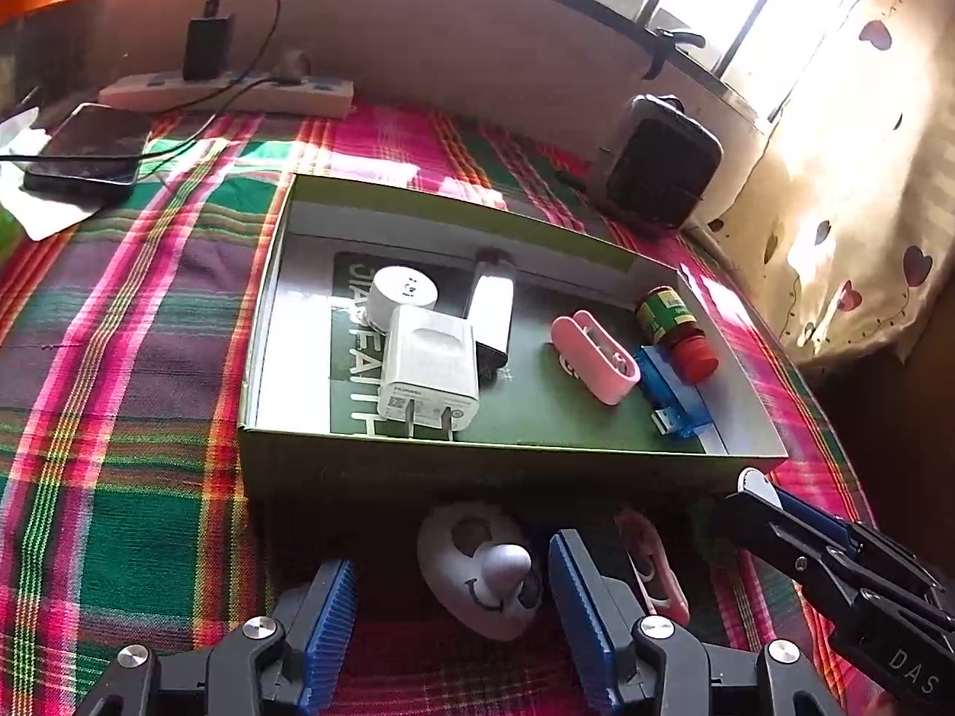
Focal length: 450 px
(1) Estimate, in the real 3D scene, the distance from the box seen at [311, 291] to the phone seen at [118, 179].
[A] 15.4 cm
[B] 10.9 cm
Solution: A
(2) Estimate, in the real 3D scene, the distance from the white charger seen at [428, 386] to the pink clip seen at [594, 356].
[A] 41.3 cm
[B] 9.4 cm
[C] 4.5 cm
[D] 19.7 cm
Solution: B
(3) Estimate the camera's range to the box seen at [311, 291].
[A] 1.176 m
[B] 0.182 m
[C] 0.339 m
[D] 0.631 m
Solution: B
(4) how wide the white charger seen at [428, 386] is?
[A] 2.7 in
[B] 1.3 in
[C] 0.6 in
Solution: B
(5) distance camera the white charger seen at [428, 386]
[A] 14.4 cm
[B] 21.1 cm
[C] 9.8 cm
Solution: A
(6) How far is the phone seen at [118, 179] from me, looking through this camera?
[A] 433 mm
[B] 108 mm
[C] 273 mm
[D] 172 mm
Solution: D
